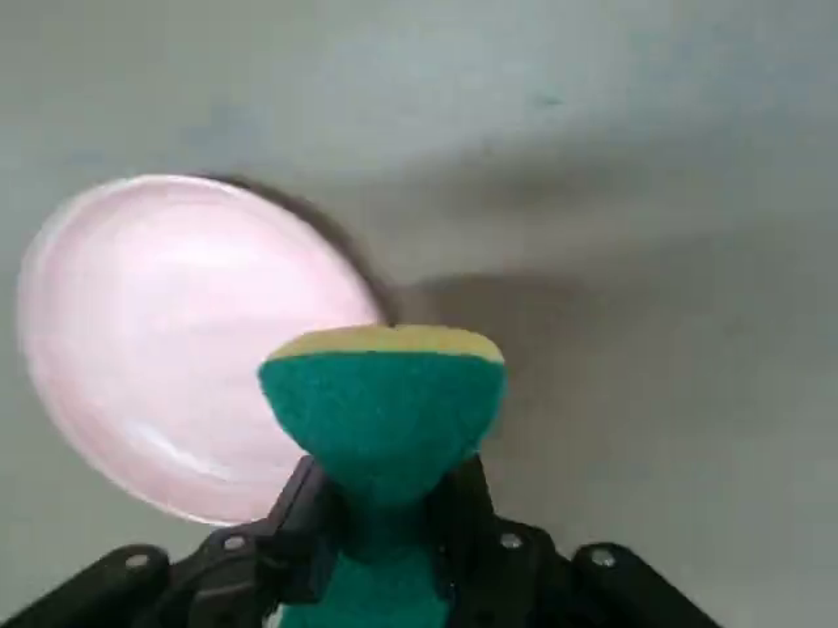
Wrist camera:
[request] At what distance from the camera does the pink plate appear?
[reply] approximately 27.3 centimetres
